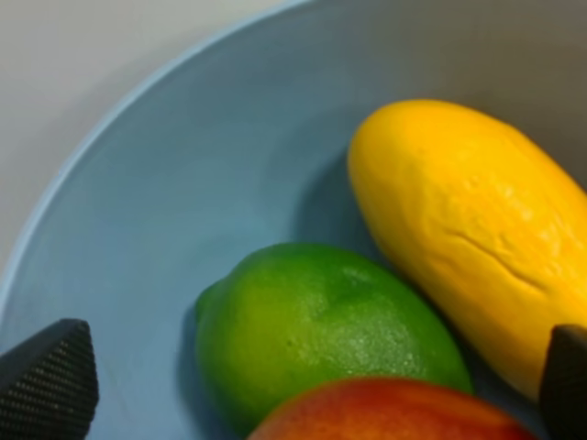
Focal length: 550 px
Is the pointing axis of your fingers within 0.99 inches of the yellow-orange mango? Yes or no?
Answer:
no
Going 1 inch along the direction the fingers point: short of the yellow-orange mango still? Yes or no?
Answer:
yes
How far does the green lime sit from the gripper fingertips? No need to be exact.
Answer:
1 inch
